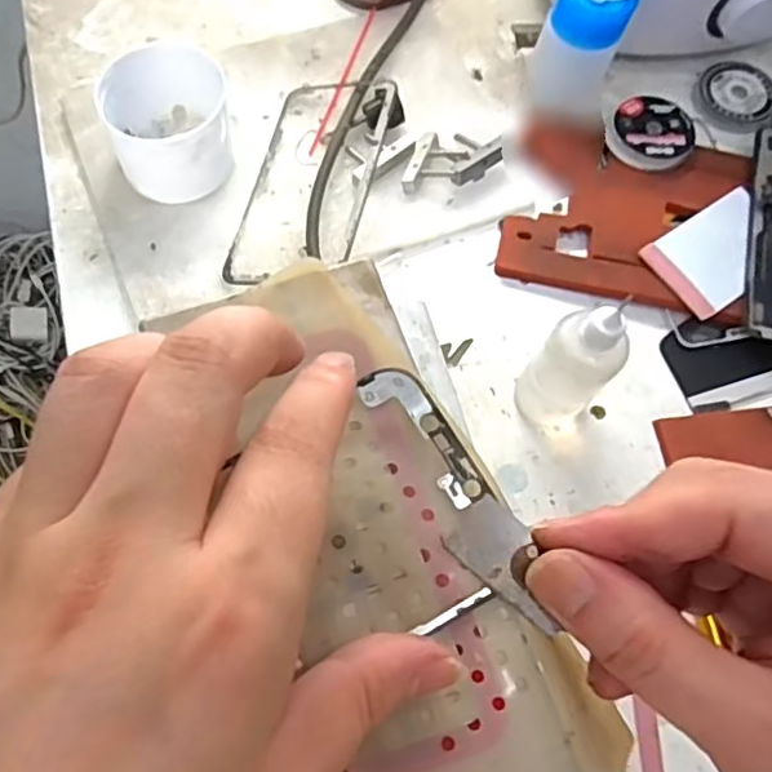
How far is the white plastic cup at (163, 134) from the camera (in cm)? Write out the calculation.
Opposite edges: (163, 42), (164, 206)
Actual size: about 8.9 cm
Size in the image = sqrt((164 - 163)^2 + (206 - 42)^2) = 164 px
Focal length: about 720 px
Distance from the camera = focal length * actual size / size in the image = 720 * 8.9 / 164 = 39.1 cm
